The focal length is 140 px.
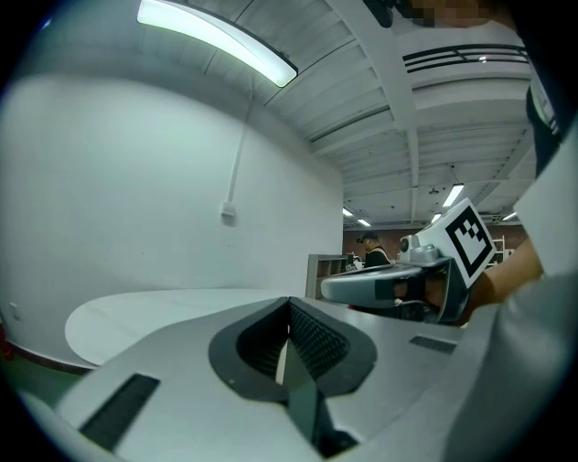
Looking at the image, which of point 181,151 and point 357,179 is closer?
point 181,151

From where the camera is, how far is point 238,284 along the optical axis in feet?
3.274

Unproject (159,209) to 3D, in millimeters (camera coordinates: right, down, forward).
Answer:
(-788, -128, 649)

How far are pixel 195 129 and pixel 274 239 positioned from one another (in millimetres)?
1128

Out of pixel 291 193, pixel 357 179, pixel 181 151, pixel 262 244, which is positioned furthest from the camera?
pixel 357 179

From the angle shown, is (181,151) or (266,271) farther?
(266,271)

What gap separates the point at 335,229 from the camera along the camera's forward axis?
2071 millimetres

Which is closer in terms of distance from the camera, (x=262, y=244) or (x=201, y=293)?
(x=201, y=293)

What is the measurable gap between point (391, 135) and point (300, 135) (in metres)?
1.218

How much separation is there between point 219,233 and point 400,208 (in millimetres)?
4593

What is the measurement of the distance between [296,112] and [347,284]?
1.818m

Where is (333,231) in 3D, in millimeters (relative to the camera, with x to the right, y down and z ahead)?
(667, 0, 2020)

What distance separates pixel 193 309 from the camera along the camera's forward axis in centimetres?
51.8

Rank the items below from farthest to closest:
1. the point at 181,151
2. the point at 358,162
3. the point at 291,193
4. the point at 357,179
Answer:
the point at 357,179 → the point at 358,162 → the point at 291,193 → the point at 181,151

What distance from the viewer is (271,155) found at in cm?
126.3

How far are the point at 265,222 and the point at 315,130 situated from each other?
53.56 inches

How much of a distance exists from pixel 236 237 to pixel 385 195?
11.382ft

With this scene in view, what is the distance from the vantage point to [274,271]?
4.099 feet

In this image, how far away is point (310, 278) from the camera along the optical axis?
153.7cm

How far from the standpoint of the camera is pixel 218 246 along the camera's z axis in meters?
0.913

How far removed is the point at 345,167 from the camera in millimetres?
2216

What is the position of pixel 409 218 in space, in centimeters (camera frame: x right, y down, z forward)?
(431.5, -45.2, 404.7)

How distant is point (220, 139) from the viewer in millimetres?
914
